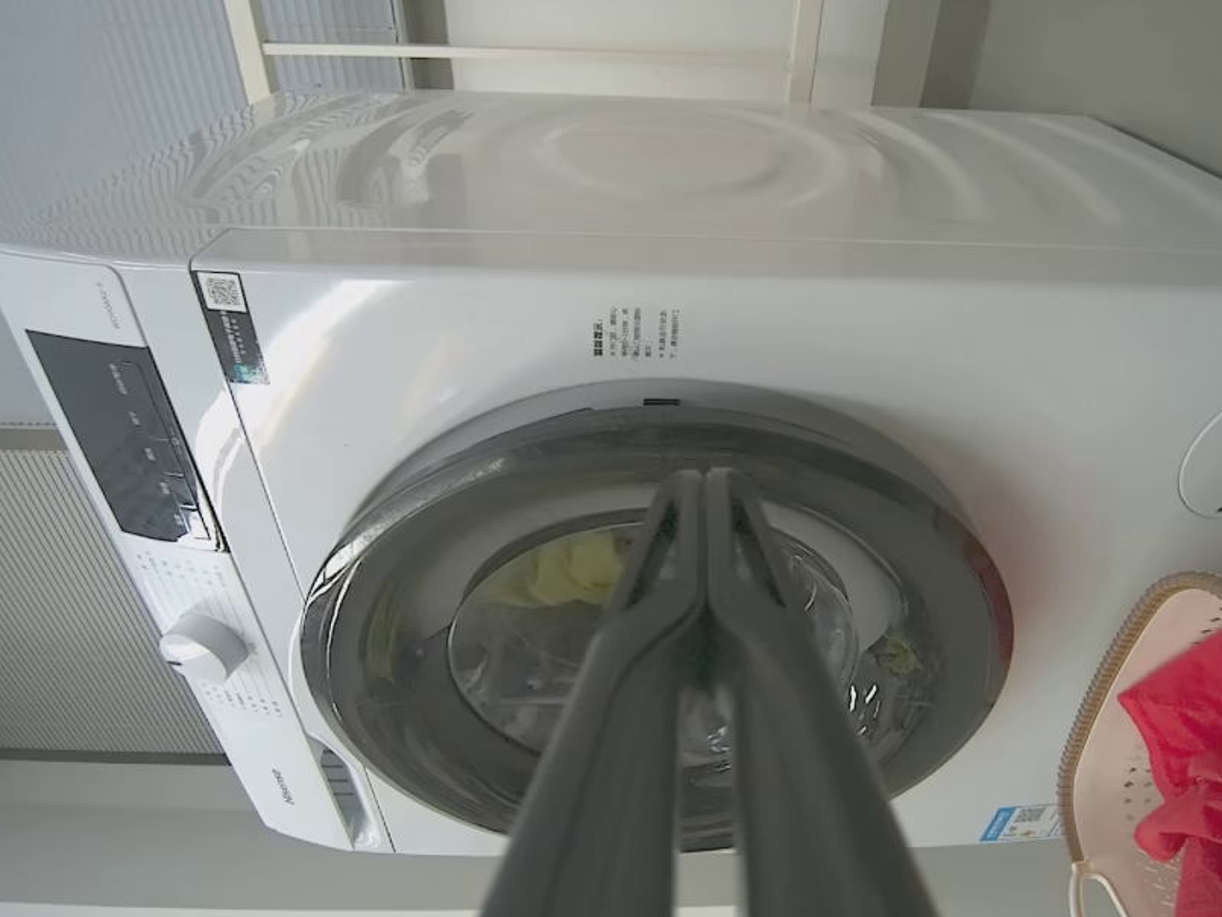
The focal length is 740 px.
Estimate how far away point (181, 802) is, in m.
1.59
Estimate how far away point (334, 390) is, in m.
0.38
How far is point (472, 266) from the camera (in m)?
0.35
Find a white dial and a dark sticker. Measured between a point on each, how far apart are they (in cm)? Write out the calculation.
White dial: pixel (201, 644), depth ~ 48.6 cm
Dark sticker: pixel (220, 287), depth ~ 35.2 cm
Difference in the image plane ~ 24.2 cm
Depth difference = 48.6 - 35.2 = 13.4 cm
Distance = sqrt(difference in the image plane**2 + depth difference**2) = sqrt(24.2**2 + 13.4**2) = 27.7 cm
